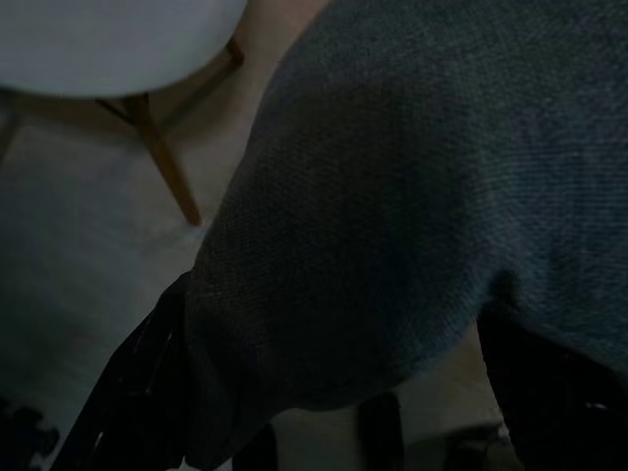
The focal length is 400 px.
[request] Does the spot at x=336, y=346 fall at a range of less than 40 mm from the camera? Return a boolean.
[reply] False
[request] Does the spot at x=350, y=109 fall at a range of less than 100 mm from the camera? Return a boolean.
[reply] True
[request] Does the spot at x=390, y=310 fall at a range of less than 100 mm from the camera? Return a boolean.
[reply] True
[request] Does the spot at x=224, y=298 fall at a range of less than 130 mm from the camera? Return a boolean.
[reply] True
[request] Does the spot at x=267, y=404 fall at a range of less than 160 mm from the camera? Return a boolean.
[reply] True
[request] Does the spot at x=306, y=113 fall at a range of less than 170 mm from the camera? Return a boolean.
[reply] True
